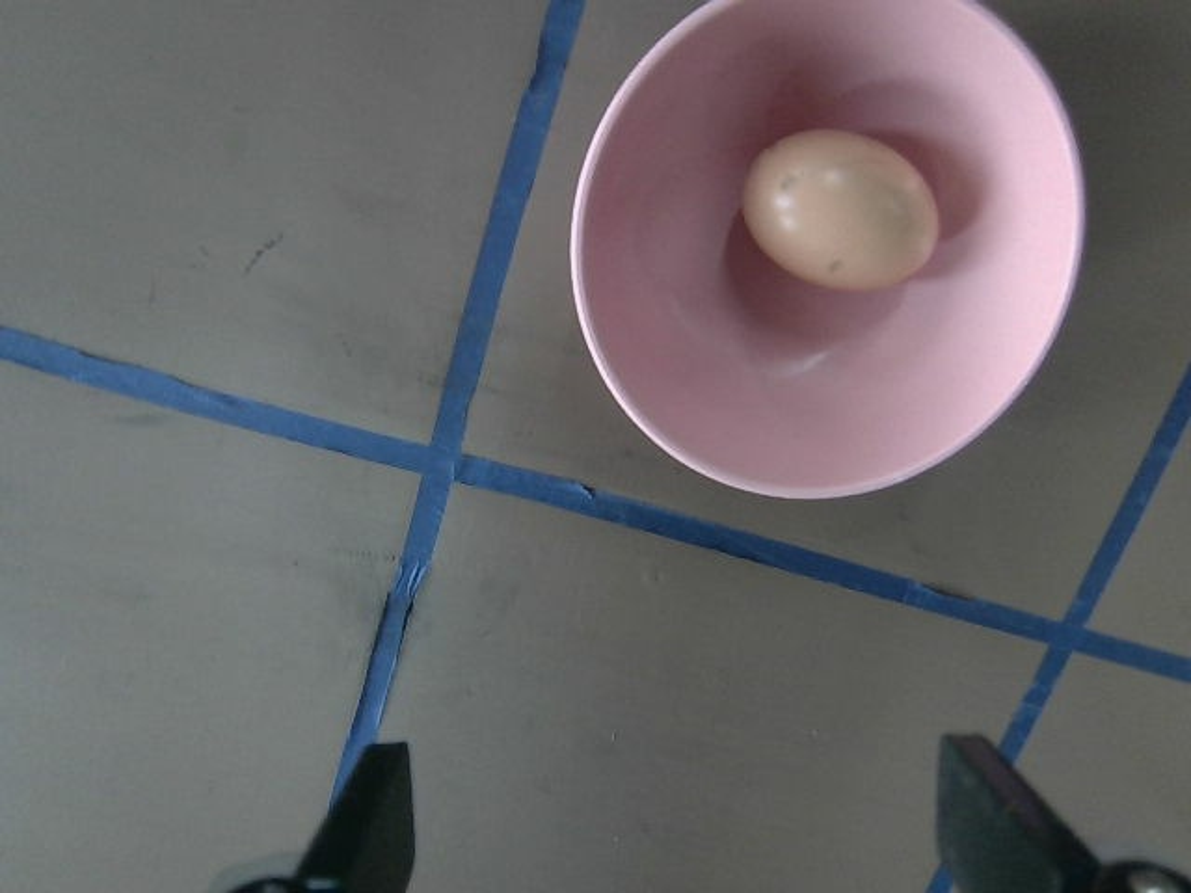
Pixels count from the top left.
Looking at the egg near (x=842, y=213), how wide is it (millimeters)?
54 mm

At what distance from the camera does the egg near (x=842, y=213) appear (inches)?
9 in

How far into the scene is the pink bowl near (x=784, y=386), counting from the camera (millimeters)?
272 mm

